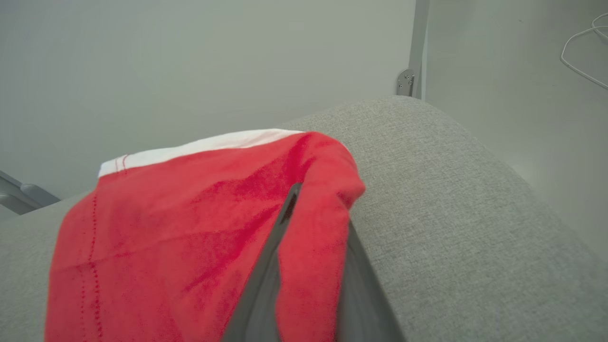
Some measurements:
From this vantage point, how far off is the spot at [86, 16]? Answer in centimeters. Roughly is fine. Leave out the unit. 31
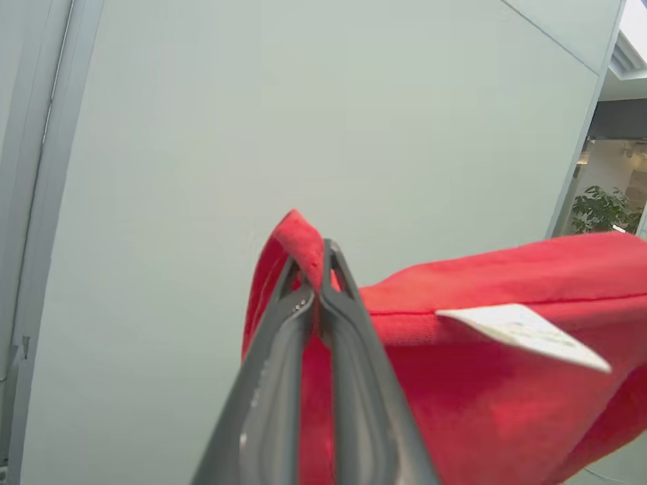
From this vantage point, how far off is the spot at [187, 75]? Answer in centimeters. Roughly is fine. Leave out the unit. 39
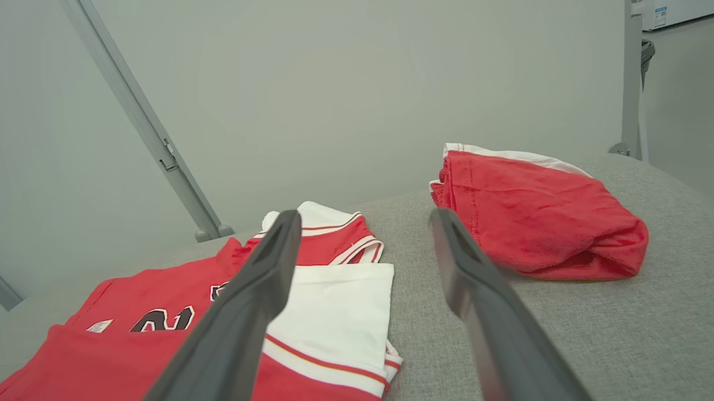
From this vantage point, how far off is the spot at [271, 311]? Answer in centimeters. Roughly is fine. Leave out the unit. 8
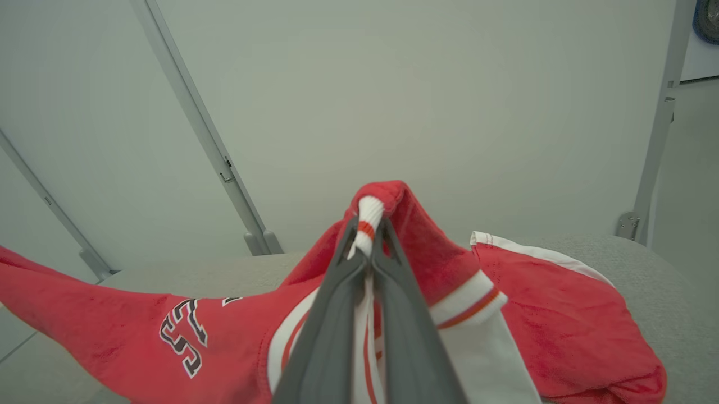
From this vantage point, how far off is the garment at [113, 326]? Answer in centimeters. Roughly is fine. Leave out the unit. 23
